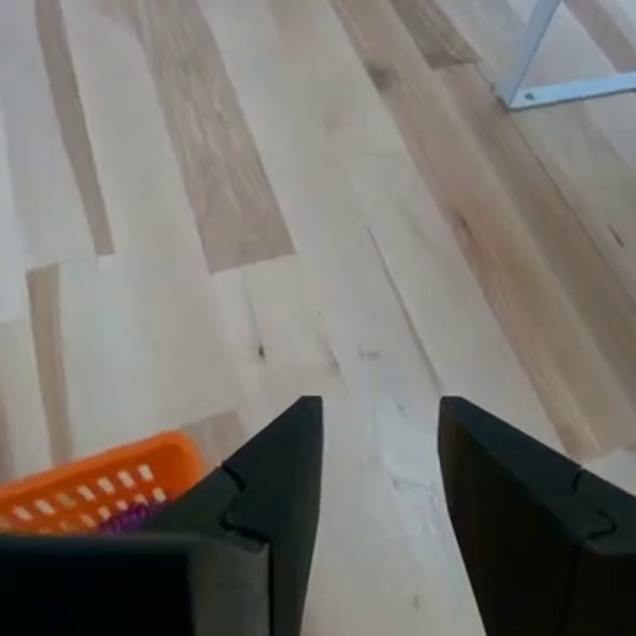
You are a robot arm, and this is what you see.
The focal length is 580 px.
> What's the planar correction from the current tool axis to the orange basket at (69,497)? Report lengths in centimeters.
Go 10.1 centimeters left and 7.2 centimeters down.
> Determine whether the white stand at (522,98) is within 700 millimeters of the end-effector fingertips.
yes
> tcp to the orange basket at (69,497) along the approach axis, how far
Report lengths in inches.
2.7 inches or so.
